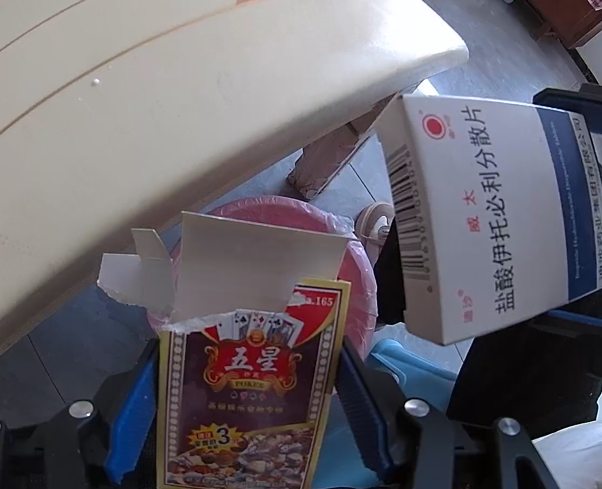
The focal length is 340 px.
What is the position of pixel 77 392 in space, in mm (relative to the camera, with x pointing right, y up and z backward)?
(-462, -312, -539)

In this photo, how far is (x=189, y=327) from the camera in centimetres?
10.7

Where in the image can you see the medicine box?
[485, 217]

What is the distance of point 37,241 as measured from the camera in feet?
0.410

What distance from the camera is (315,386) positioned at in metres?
0.115

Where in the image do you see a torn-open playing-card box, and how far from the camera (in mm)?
[245,384], 110 mm

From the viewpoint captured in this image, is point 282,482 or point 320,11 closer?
point 282,482

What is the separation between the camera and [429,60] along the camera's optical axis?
0.230 m

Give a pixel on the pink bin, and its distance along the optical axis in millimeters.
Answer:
(362,298), 471 millimeters

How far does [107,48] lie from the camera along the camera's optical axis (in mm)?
156

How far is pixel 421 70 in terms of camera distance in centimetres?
22.8

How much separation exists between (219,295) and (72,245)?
0.084 metres

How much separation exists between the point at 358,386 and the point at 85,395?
0.700 m

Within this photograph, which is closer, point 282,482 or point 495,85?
point 282,482

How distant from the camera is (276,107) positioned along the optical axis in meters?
0.174

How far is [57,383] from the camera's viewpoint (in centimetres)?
52.6

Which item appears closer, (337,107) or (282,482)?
(282,482)

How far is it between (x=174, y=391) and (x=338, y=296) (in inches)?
2.65

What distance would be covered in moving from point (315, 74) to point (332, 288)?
14.0 cm

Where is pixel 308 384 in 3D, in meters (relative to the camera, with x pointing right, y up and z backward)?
(0.004, -0.051, -0.115)
